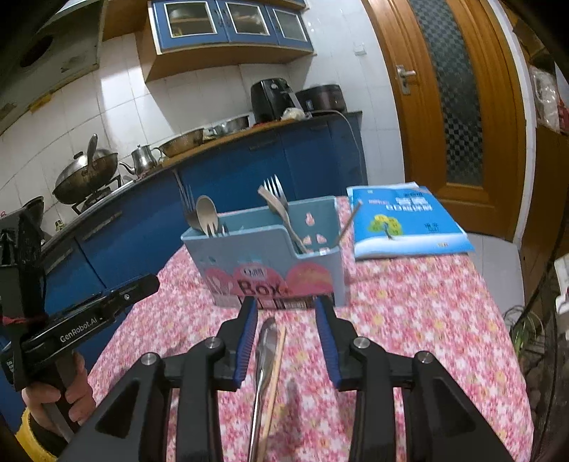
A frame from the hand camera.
### Depth to the spot at pixel x=354, y=224, please. Use mm. Reply in plain English.
The spot at pixel x=354, y=224 appears at a camera distance of 373 mm.

### What's the depth of the spot at pixel x=352, y=144 in this frame, in mm? Reply in plain English.
From the lens, the spot at pixel x=352, y=144 is about 1244 mm away.

### camera-to-spot at pixel x=442, y=135 minus camera-to-spot at pixel x=218, y=314, in mm? Reply in plain English.
The depth of the spot at pixel x=442, y=135 exceeds that of the spot at pixel x=218, y=314 by 591 mm.

### how far the spot at pixel x=352, y=144 from the spot at pixel x=218, y=314
Use mm. Reply in plain English.
Going straight from the spot at pixel x=352, y=144 to the spot at pixel x=218, y=314 covers 1333 mm.

### I'd like the distance from the camera to the spot at pixel x=251, y=234. Use mm. Reply in plain English.
The spot at pixel x=251, y=234 appears at a camera distance of 213 mm.

### Next, the distance between the spot at pixel x=251, y=234 and the spot at pixel x=442, y=135. Use mm. Reply in plain English.
The vector from the spot at pixel x=251, y=234 to the spot at pixel x=442, y=135 has a length of 1290 mm.

### Which lies at a shorter distance from the camera: the spot at pixel x=415, y=176 or the spot at pixel x=202, y=333? Reply in plain English.
Of the spot at pixel x=415, y=176 and the spot at pixel x=202, y=333, the one in front from the camera's view is the spot at pixel x=202, y=333.

